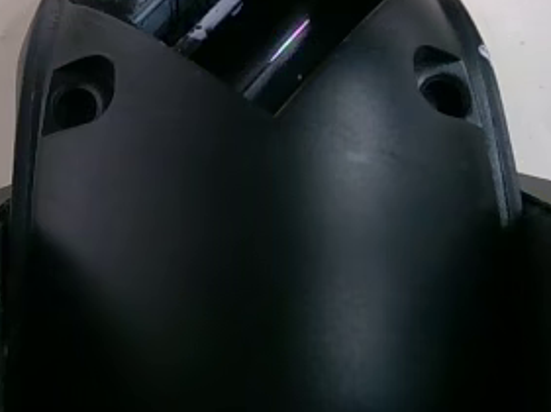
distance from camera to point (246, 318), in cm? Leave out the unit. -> 7.7
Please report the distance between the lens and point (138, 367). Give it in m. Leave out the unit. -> 0.074
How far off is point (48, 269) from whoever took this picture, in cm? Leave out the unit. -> 7.6
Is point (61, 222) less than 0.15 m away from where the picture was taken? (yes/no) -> Yes.
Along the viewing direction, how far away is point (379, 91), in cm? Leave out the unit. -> 8.5
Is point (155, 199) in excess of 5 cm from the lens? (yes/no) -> Yes.
